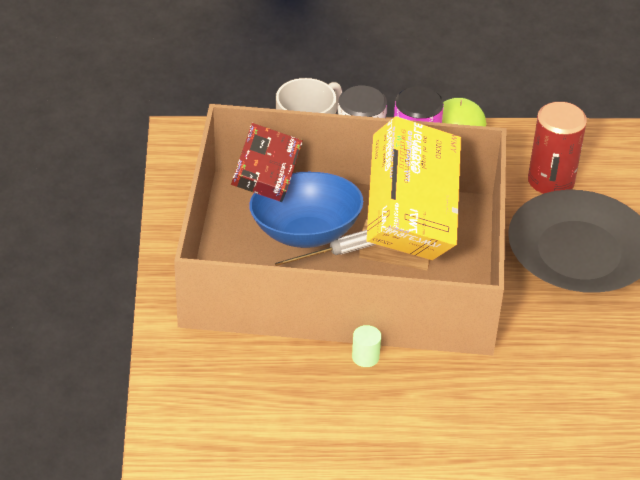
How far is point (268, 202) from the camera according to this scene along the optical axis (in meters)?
2.08

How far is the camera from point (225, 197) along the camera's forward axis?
7.148 feet

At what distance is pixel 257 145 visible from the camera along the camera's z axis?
2069 millimetres

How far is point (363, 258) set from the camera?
210.0 centimetres

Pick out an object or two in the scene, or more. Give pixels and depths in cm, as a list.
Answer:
- cylinder (366,346): 194.4 cm
- bowl (309,210): 210.0 cm

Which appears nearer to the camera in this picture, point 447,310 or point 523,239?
point 447,310

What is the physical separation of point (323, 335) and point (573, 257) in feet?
1.20

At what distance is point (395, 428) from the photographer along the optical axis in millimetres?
1904

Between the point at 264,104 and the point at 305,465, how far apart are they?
1.79 meters

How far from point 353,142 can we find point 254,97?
4.730 feet

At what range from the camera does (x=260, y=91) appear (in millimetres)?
3586

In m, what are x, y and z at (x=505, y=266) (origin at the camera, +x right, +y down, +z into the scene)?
(0.246, 0.035, 2.103)

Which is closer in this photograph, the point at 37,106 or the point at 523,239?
the point at 523,239

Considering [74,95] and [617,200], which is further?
[74,95]

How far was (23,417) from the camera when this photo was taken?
290.2 centimetres

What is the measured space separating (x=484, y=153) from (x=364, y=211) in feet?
0.59

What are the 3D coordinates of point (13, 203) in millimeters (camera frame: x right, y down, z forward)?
(-639, -76, 3304)

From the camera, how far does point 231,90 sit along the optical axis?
3586mm
